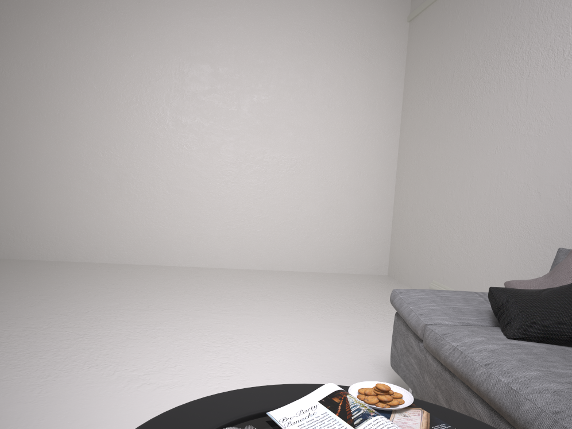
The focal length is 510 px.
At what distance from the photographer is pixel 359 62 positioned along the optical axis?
570cm

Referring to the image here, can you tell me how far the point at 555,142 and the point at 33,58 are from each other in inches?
192

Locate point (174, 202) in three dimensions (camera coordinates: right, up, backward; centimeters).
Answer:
(-120, 13, -554)

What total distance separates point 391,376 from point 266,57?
12.8 feet

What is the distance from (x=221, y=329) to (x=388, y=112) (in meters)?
3.48

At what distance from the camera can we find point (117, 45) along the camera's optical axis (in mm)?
5342

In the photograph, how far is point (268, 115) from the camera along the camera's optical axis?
561 cm

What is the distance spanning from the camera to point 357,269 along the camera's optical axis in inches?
231

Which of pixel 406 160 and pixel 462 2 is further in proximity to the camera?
pixel 406 160

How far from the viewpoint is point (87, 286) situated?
14.3 feet

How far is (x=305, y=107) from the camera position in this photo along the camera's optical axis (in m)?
5.66

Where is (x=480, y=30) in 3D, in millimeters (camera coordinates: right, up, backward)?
(1594, 1508, -4116)

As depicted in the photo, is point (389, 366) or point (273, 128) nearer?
point (389, 366)

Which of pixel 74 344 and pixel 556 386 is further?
pixel 74 344

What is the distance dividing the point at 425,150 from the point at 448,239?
3.52 feet

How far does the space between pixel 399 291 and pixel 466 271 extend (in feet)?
6.06

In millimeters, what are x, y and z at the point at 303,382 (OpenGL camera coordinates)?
(89, -847, -2561)

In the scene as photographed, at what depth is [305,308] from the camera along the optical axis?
4100 mm

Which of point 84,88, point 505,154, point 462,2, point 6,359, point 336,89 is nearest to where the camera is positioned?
point 6,359

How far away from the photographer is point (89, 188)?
540cm

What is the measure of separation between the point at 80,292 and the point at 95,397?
2065 millimetres

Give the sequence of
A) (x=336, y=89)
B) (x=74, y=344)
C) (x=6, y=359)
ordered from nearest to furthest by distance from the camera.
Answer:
(x=6, y=359), (x=74, y=344), (x=336, y=89)

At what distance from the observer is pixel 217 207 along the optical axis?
221 inches
